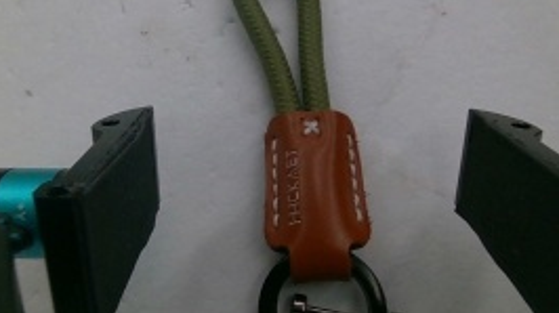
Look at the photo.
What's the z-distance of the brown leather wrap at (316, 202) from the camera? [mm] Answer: Maybe 103 mm.
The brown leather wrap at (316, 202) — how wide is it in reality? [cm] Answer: About 2.3 cm, judging by the image.
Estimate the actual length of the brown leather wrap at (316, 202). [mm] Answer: Roughly 39 mm.
